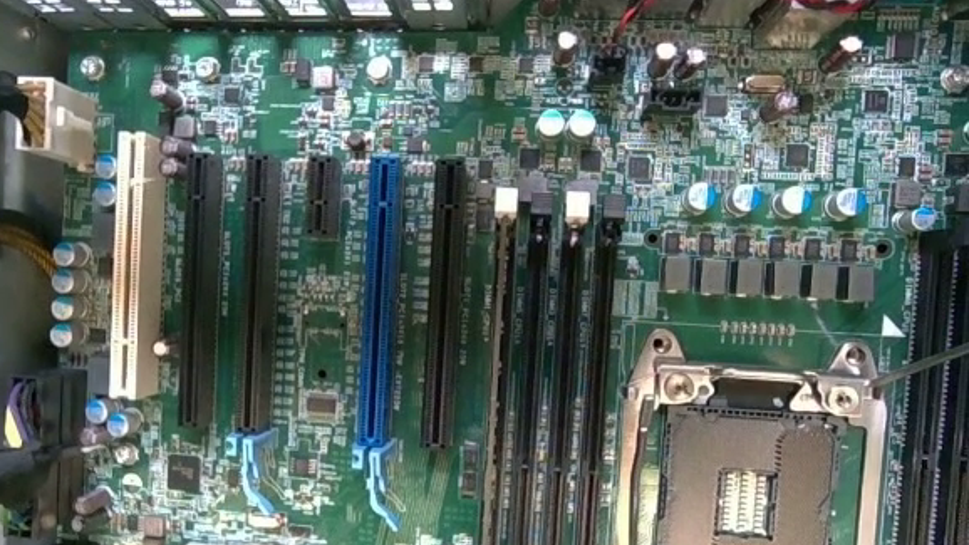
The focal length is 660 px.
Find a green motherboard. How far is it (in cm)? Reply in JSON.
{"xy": [780, 290], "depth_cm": 19.4}
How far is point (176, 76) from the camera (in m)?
0.22
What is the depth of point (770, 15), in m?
0.18
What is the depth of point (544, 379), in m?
0.21
